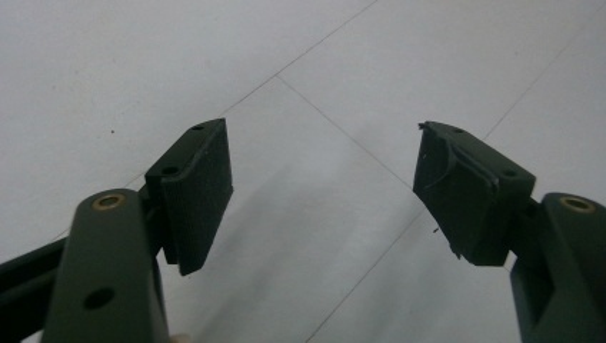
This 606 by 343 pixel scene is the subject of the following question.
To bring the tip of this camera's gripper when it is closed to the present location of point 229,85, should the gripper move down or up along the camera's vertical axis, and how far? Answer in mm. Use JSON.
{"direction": "up", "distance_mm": 38}

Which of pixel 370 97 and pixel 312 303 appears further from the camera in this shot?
pixel 370 97

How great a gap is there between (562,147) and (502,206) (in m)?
0.10

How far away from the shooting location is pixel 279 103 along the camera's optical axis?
147mm

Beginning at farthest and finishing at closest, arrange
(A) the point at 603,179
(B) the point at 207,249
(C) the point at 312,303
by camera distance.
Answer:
1. (A) the point at 603,179
2. (C) the point at 312,303
3. (B) the point at 207,249

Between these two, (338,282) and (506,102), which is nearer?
(338,282)

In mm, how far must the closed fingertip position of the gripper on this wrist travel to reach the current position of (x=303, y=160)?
28

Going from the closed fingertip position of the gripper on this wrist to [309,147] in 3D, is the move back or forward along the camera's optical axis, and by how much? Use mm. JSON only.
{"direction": "forward", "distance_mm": 30}

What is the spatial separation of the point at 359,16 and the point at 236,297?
0.509 ft

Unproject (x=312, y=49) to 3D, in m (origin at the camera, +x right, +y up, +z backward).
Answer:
(0.005, 0.064, -0.161)

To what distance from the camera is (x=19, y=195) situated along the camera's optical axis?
4.96 inches

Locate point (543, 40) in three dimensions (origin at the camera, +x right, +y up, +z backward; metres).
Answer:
(0.129, 0.070, -0.165)

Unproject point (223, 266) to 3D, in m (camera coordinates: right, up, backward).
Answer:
(-0.030, -0.036, -0.116)

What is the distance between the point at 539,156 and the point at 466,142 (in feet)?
0.26

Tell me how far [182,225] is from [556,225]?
83 millimetres

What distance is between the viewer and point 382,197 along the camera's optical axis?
0.13 m

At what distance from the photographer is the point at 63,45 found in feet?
0.52

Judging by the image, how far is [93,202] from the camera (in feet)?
0.24

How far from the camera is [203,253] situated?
0.09m

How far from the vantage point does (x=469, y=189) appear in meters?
0.08

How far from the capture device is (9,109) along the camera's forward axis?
0.468ft

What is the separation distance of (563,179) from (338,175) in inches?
3.88

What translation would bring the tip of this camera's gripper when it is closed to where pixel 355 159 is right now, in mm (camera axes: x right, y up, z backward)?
(18, 1, -28)

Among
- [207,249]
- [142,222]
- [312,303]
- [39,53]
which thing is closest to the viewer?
[142,222]

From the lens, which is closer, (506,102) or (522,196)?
(522,196)

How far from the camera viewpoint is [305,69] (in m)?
0.16
